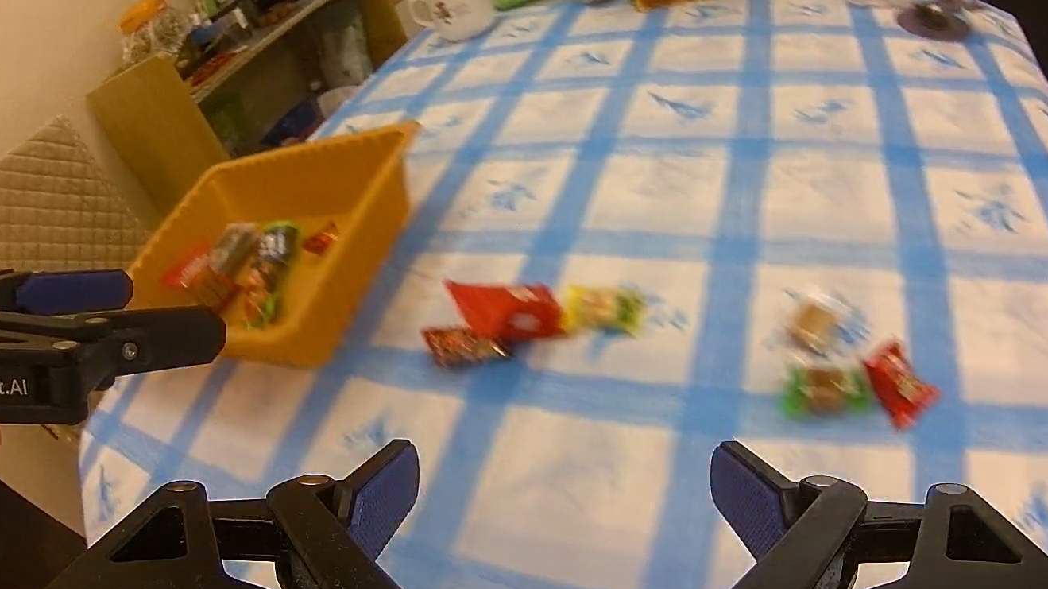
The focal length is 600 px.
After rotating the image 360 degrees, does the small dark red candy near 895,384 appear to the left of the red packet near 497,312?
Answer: No
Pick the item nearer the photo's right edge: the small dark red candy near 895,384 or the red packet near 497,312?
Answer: The small dark red candy
